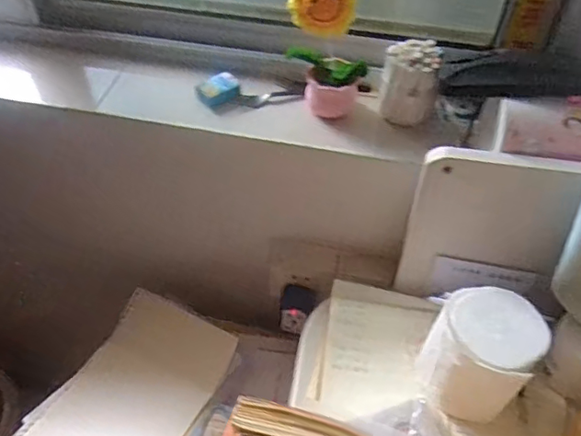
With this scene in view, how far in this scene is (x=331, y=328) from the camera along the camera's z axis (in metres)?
0.616

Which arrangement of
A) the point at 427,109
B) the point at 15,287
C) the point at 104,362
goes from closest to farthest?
the point at 427,109
the point at 15,287
the point at 104,362

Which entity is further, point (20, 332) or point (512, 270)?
point (20, 332)

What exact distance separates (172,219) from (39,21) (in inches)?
12.11

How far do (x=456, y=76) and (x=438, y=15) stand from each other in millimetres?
203

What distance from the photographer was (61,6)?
2.352ft

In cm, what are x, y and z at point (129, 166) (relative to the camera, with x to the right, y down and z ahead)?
(-21.2, -6.7, 72.0)

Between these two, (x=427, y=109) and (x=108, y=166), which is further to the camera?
(x=108, y=166)

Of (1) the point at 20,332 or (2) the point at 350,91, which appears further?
(1) the point at 20,332

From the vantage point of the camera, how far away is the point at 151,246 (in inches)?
30.42

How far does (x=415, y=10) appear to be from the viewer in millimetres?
702

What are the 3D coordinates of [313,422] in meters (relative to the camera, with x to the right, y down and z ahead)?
(0.011, 0.104, 0.281)

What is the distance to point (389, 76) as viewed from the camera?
1.917 feet

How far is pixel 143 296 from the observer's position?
0.783 metres

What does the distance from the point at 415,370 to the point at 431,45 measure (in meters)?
0.344

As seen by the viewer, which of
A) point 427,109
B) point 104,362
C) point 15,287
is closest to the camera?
point 427,109

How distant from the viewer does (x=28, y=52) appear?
2.450 feet

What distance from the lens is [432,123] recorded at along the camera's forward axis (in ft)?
2.043

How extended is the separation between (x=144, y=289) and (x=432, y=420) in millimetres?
439

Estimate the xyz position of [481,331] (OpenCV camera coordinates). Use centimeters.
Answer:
(17.2, 10.2, 50.2)

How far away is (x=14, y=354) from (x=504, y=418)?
618 millimetres

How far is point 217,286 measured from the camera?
793 millimetres

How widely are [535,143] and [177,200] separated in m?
0.460
